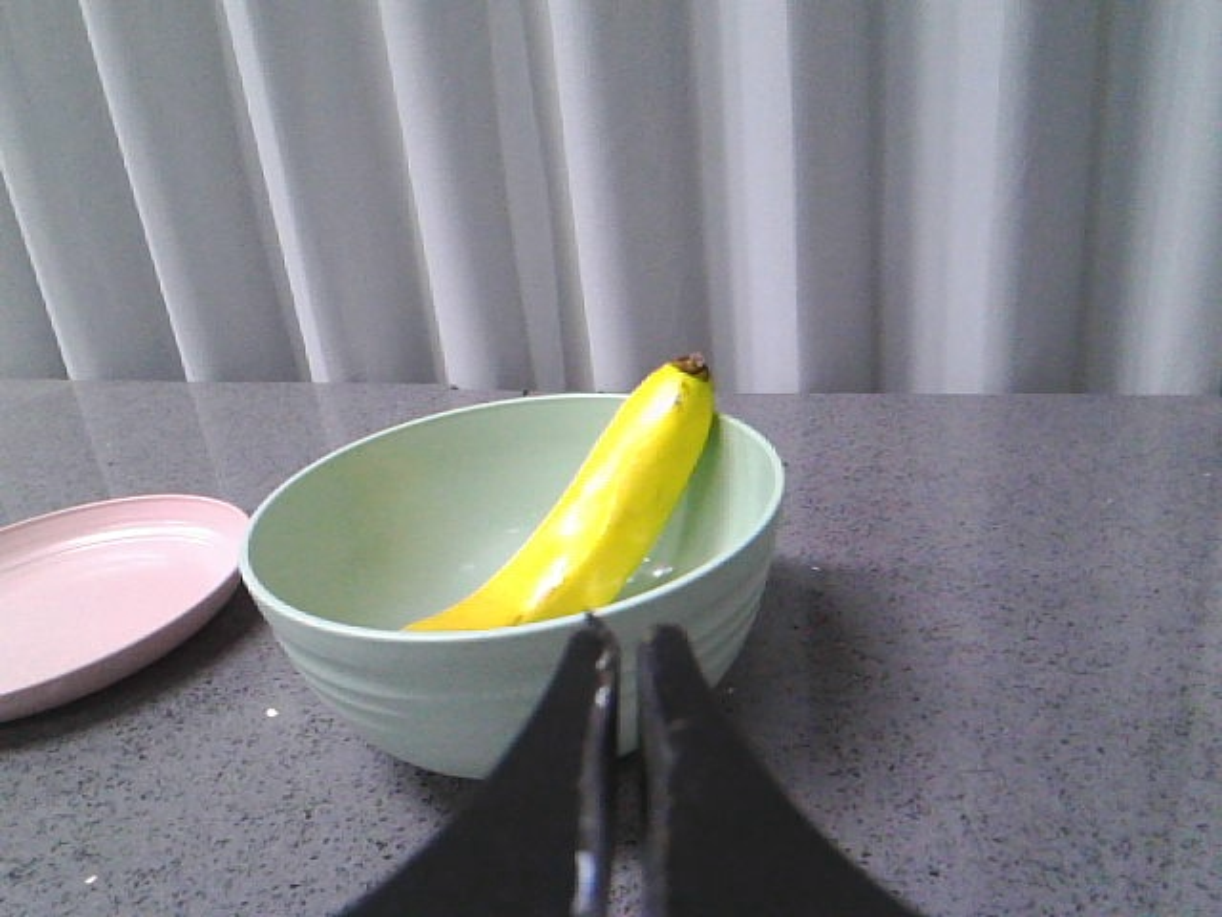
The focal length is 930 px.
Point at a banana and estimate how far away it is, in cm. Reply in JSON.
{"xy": [608, 516], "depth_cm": 37.4}
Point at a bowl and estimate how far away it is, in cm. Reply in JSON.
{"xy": [396, 524], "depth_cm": 41.5}
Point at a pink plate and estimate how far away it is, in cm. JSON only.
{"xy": [107, 581], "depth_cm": 51.1}
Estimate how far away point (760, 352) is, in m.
0.69
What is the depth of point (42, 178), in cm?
83.8
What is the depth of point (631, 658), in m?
0.10
